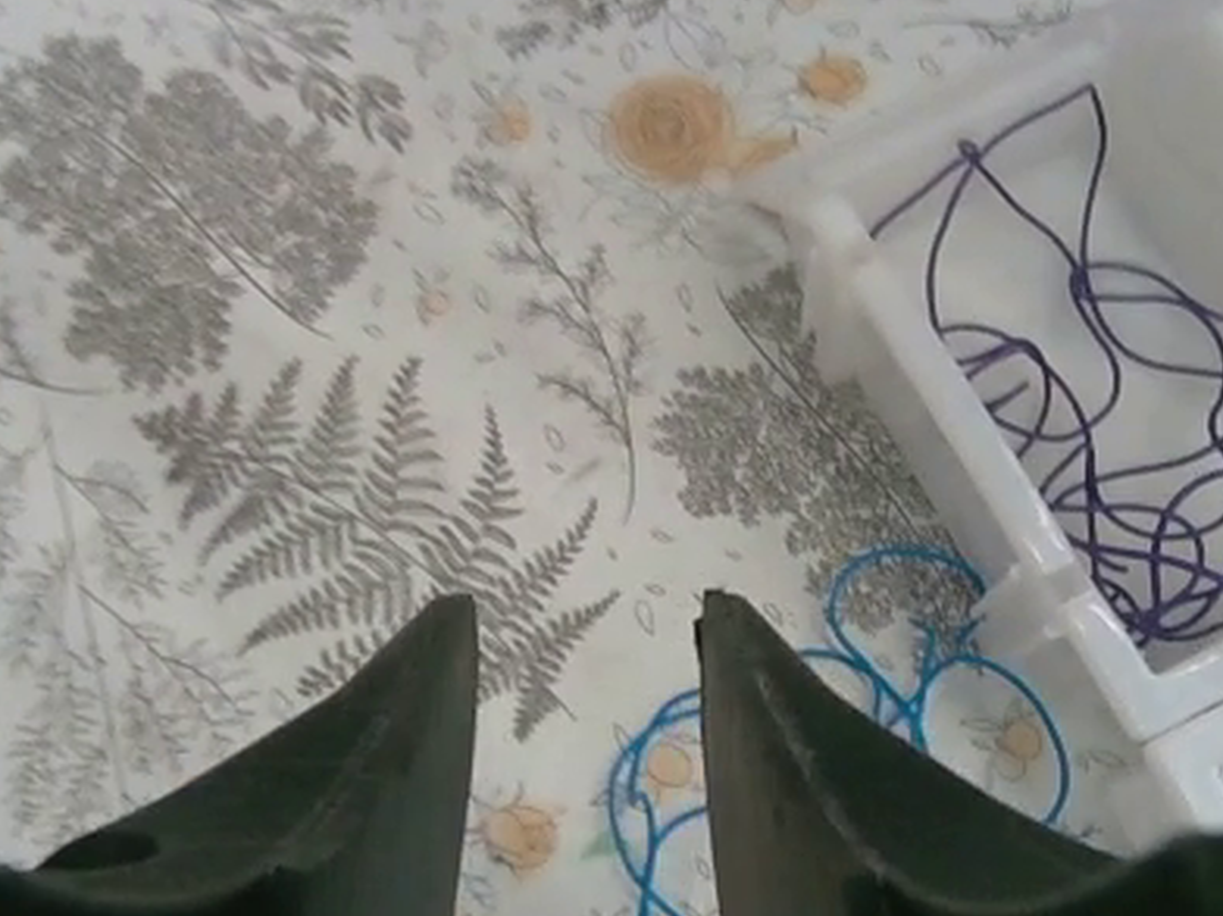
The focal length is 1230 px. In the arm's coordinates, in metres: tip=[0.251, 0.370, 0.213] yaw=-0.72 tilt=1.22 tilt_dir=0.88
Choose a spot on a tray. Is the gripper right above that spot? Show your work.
Tray: pixel (911, 370)
Where the gripper would land: (661, 781)
Error right in the image ≈ 0.062 m
Error up in the image ≈ 0.084 m
Image right, in the arm's axes = (cos(yaw), sin(yaw)) = (cos(-0.72), sin(-0.72)) = (0.752, -0.659)
Image up, in the arm's axes = (-sin(yaw), cos(yaw)) = (0.659, 0.752)
Move = error right × image right + error up × image up = 0.062 × (0.752, -0.659) + 0.084 × (0.659, 0.752) = (0.102, 0.022) m
Target = tip + move = (0.251, 0.370) + (0.102, 0.022) = (0.353, 0.392) m
Length of the move = √(0.102² + 0.022²) = 0.104 m
Lined up (within 0.02 m)? 0.104 ≥ 0.02, so no
